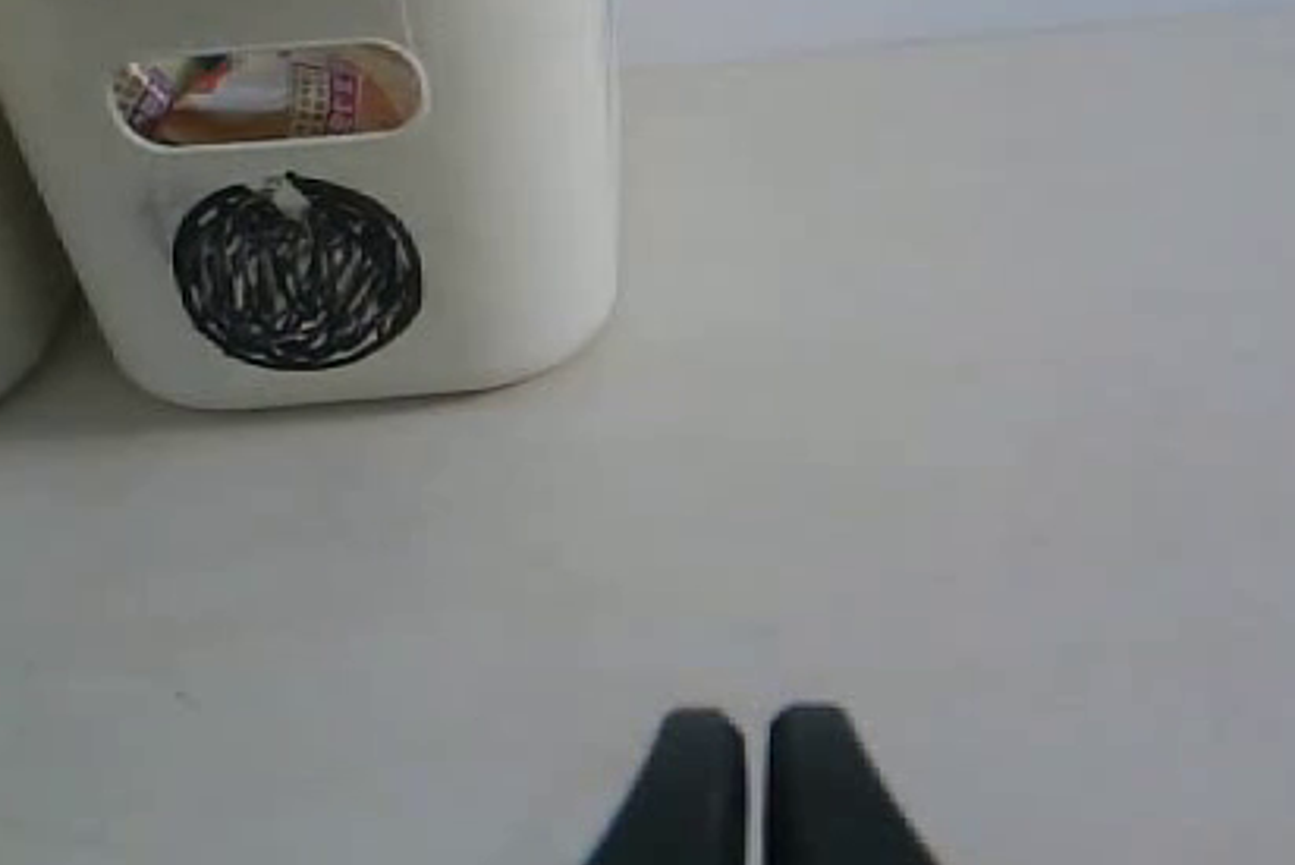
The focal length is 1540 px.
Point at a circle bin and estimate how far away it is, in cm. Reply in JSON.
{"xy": [435, 253], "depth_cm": 43.6}
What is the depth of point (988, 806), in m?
0.33
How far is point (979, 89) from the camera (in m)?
0.64
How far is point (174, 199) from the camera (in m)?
0.42
